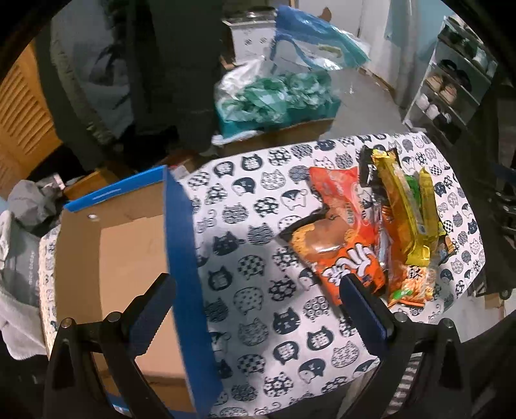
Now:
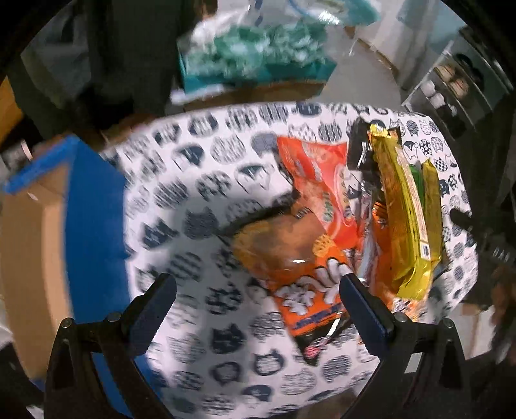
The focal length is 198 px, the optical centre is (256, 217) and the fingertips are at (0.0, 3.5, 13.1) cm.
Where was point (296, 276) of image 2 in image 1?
[335, 258]
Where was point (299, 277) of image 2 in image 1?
[337, 259]
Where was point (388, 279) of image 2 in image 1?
[400, 256]
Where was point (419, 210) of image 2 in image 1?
[414, 203]
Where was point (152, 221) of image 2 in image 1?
[222, 234]
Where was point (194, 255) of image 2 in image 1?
[257, 256]
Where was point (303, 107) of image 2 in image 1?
[322, 144]
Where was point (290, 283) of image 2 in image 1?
[331, 265]
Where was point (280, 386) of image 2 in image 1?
[331, 359]
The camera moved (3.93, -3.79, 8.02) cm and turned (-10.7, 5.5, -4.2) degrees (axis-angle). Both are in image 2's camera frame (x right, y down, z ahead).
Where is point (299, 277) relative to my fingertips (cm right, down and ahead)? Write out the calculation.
In image 1: (337, 259)
Lens distortion: small
Without the rotation = (337, 259) rotated by (10.7, -5.5, 4.2) degrees = (312, 225)
Shift in y = 225 - 277 = -52 px
Pixels from centre = 225 - 217 = 8 px
Depth = (focal length * move down - pixels from centre * move ahead) / shift = (198 * (-3.79) - 8 * 8.02) / (-52) = (-750.42 - 64.16) / (-52) = -814.58 / (-52) = 15.7 cm
Right of the camera ≈ 3.5 cm
Down from the camera ≈ 5.0 cm
Offset = (right, down, depth) - fingertips = (3.5, 5.0, 15.7) - (0.0, 3.5, 13.1) = (3.5, 1.5, 2.6) cm
Between the fingers? no
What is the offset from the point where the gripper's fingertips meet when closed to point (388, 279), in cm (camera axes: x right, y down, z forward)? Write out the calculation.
In image 1: (400, 256)
Lens distortion: large, but it has little effect on this depth
Without the rotation = (400, 256) rotated by (10.7, -5.5, 4.2) degrees = (368, 226)
Shift in y = 226 - 279 = -53 px
Pixels from centre = 226 - 217 = 9 px
Depth = (focal length * move down - pixels from centre * move ahead) / shift = (198 * (-3.79) - 9 * 8.02) / (-53) = (-750.42 - 72.18) / (-53) = -822.6 / (-53) = 15.5 cm
Right of the camera ≈ 12.8 cm
Down from the camera ≈ 6.1 cm
Offset = (right, down, depth) - fingertips = (12.8, 6.1, 15.5) - (0.0, 3.5, 13.1) = (12.8, 2.6, 2.4) cm
Between the fingers? no
